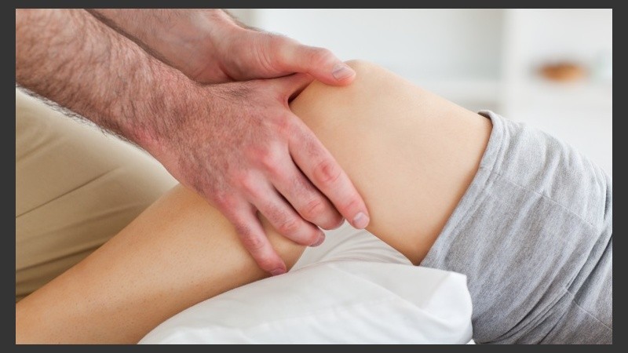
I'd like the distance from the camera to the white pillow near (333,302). 87.5 centimetres
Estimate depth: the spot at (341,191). 98.3 centimetres
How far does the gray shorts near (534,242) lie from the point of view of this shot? 95.0 centimetres
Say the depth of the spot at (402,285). 88.2 centimetres
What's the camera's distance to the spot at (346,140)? 99.4 centimetres
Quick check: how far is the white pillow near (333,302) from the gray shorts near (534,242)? 19.9 centimetres
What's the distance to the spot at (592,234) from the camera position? 95.6 centimetres
